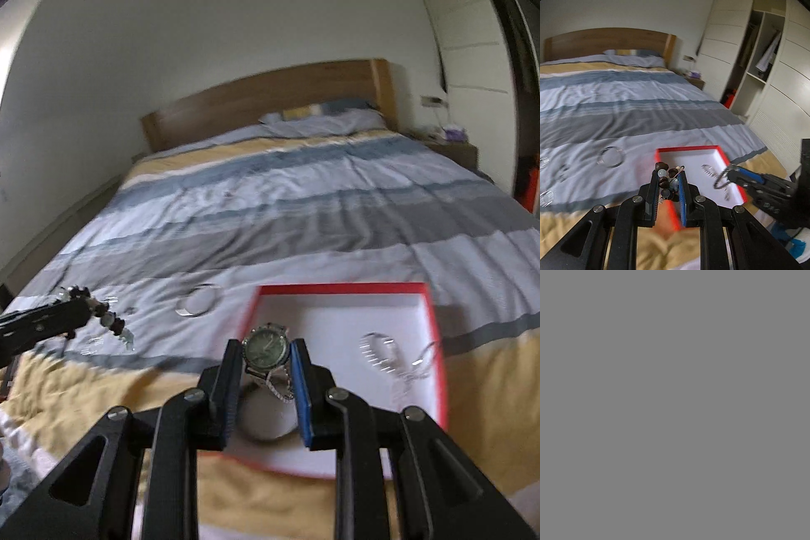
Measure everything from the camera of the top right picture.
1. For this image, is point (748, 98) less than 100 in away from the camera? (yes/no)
Yes.
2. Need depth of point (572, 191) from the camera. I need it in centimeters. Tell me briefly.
From the lens, point (572, 191) is about 19.3 cm away.
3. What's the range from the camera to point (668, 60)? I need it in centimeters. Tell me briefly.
Relative to the camera, point (668, 60) sits at a depth of 162.1 cm.
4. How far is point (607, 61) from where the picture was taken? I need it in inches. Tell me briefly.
From the lens, point (607, 61) is about 41.1 in away.
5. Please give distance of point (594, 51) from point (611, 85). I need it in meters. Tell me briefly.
The distance of point (594, 51) from point (611, 85) is about 1.041 m.
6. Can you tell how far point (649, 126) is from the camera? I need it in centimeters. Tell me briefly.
The distance from the camera to point (649, 126) is 44.0 cm.
